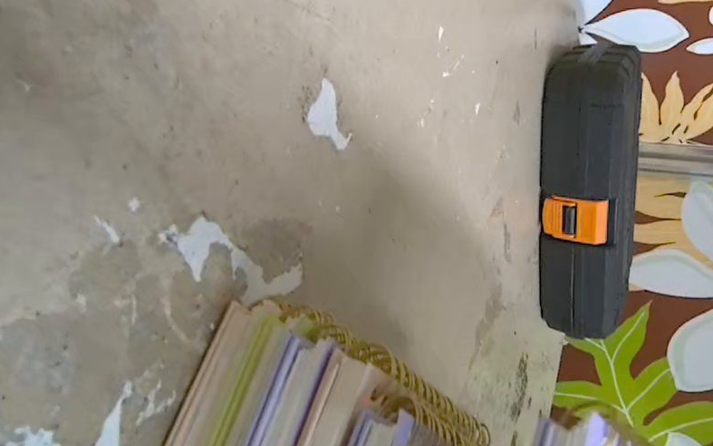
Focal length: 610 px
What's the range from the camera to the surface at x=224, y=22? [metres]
0.186m
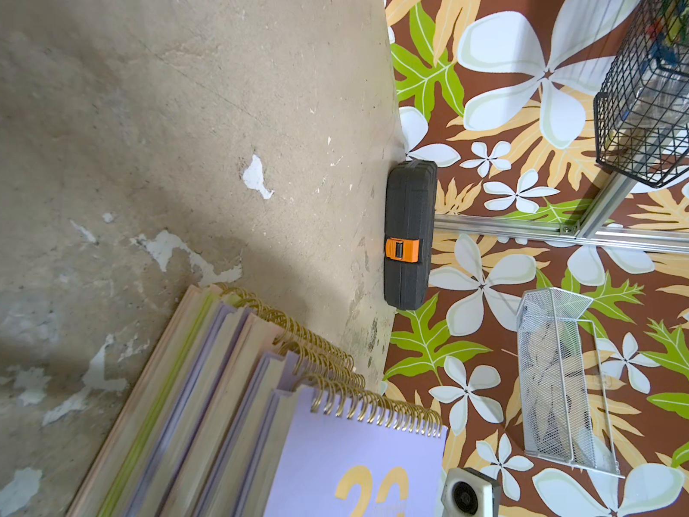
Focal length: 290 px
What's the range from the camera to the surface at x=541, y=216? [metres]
0.687m
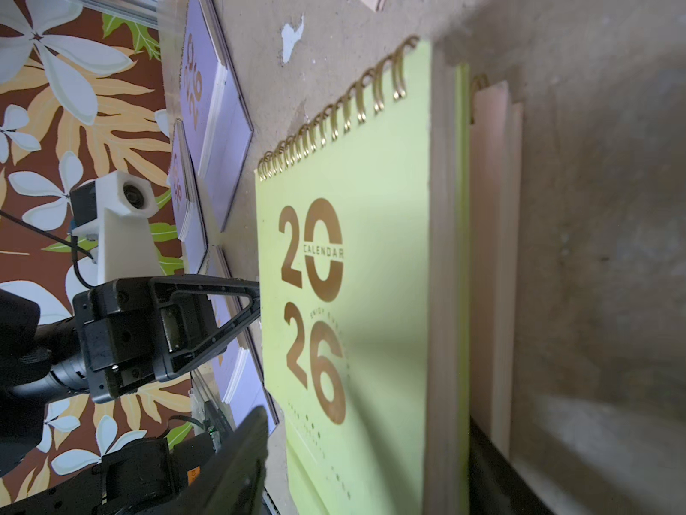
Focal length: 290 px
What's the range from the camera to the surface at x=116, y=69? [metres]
0.624m
